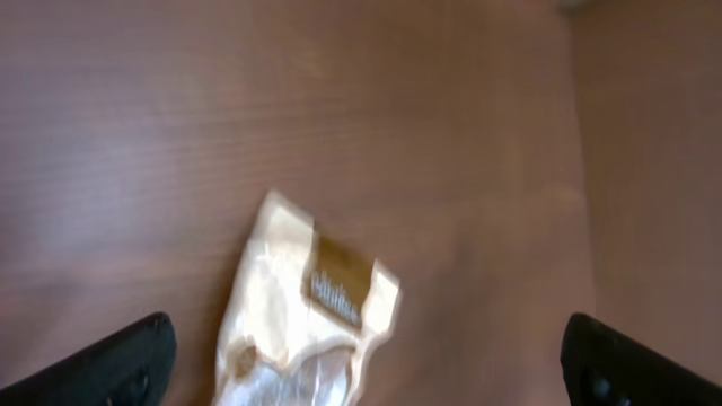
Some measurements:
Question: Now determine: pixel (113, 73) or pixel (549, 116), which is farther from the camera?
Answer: pixel (549, 116)

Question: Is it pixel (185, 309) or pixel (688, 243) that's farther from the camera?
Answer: pixel (688, 243)

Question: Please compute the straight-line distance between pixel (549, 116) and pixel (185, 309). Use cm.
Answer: 67.8

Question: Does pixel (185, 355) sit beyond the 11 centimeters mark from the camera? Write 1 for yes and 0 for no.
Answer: 1

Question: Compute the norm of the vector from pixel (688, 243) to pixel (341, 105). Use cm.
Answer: 70.4

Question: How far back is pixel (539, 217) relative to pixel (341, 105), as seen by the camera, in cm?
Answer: 26.5

